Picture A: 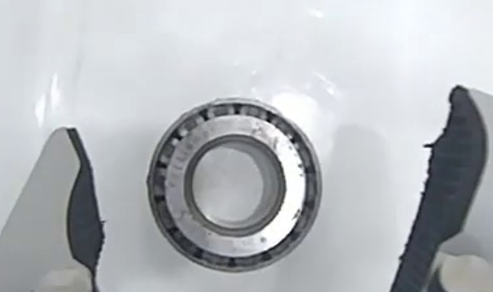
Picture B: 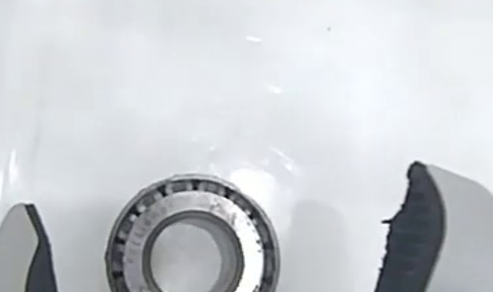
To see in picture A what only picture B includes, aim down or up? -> up
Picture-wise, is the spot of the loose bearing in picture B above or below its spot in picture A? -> below
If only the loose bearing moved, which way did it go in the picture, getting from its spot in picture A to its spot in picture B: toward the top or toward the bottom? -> toward the bottom
